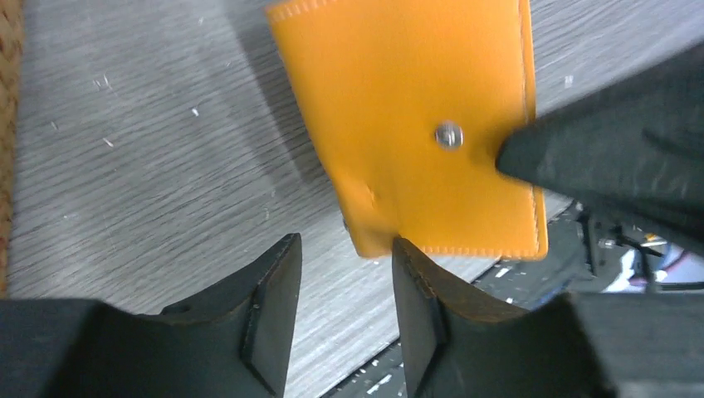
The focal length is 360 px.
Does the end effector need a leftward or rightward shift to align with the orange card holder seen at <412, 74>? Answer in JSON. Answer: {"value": "right"}
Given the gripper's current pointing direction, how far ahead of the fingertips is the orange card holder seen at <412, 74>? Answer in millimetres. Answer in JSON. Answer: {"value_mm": 16}
